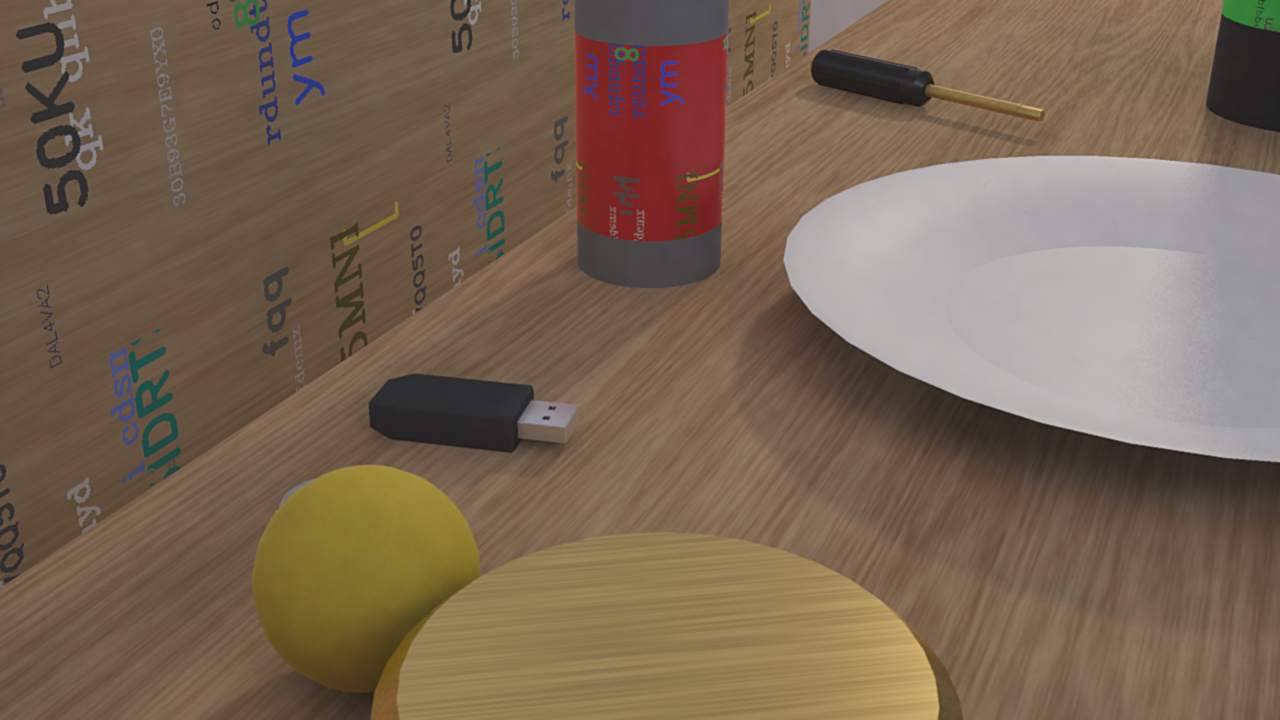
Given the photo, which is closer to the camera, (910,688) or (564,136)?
(910,688)

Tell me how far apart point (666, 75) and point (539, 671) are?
0.773 ft

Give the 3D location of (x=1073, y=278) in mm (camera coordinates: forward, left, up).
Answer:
(432, -130, 24)

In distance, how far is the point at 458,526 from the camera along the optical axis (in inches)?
9.88

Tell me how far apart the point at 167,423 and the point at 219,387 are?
0.121 ft

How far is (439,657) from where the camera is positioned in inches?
8.29

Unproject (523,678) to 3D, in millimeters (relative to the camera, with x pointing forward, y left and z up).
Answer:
(206, 17, -46)

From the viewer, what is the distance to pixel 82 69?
0.57m

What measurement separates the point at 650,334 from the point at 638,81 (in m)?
0.07

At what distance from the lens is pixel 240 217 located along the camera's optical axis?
67.7cm

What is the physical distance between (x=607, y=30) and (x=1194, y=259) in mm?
196

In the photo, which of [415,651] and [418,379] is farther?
[418,379]

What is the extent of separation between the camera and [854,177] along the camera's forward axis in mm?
533

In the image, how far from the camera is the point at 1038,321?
1.320ft

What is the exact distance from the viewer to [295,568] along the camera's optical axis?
0.24 meters

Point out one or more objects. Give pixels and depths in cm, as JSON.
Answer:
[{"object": "screwdriver", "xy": [900, 83], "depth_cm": 61.7}]

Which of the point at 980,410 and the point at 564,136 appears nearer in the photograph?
the point at 980,410

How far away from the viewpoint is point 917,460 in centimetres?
33.8
